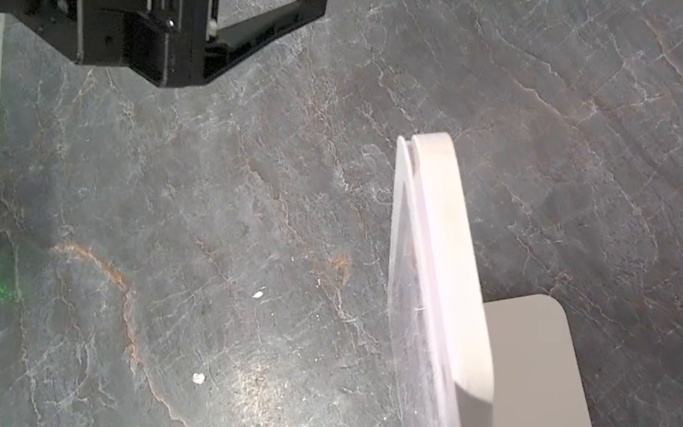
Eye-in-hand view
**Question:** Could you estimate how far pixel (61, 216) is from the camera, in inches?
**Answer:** about 17.3in

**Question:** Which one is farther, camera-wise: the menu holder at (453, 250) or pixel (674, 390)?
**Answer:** pixel (674, 390)

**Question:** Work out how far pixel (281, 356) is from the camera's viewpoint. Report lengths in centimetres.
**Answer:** about 34.1cm

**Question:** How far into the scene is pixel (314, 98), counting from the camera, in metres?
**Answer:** about 0.395m

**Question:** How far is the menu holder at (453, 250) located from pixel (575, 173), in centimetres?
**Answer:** about 25.1cm

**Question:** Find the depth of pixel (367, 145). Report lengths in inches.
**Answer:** about 14.4in

